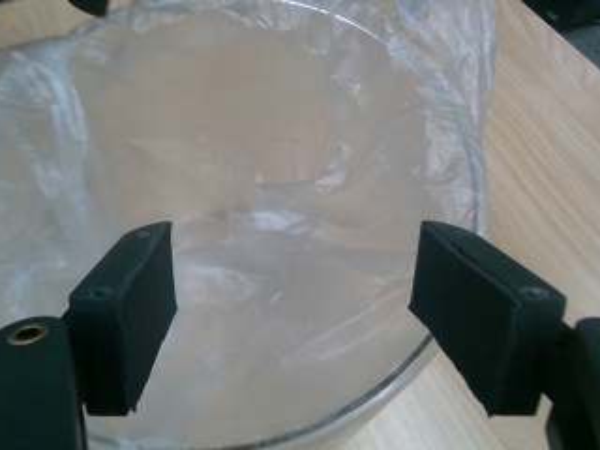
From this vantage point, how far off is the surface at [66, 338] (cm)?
6.0 centimetres
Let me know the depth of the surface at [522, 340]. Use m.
0.071 metres
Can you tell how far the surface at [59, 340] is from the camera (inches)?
2.3 inches
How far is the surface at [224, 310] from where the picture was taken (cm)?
25.1 centimetres
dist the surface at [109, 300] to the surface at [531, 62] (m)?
0.424 metres
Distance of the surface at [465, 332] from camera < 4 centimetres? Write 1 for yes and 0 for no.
0
